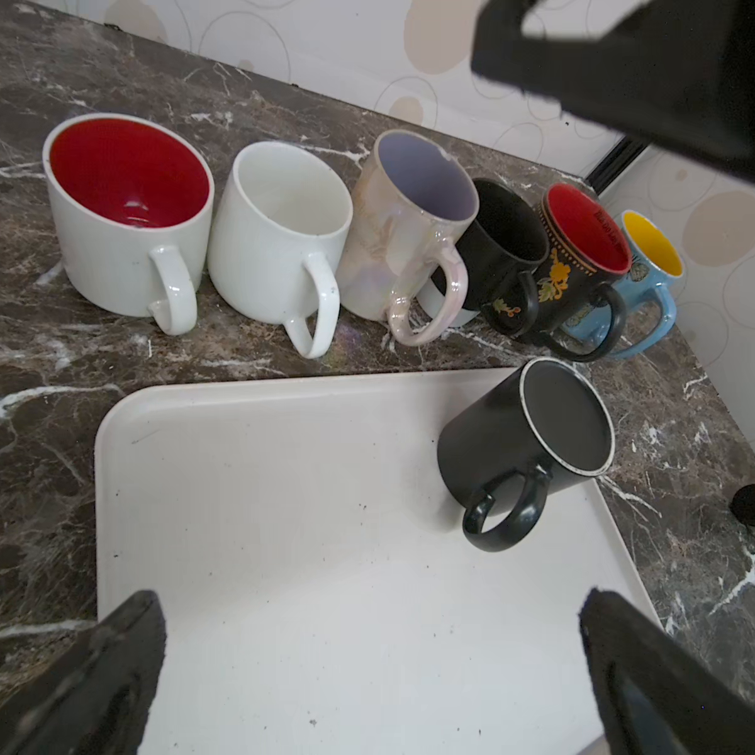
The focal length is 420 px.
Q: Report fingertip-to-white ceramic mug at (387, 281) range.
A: 26.4 cm
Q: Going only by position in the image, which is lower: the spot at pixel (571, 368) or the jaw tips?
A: the jaw tips
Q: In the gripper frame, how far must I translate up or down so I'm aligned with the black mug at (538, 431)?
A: 5.3 cm down
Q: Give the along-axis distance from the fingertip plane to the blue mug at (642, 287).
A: 35.4 cm
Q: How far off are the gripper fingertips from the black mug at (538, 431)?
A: 18.9 cm
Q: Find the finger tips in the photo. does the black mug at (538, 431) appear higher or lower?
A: higher
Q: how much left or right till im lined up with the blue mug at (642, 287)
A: 27.5 cm right
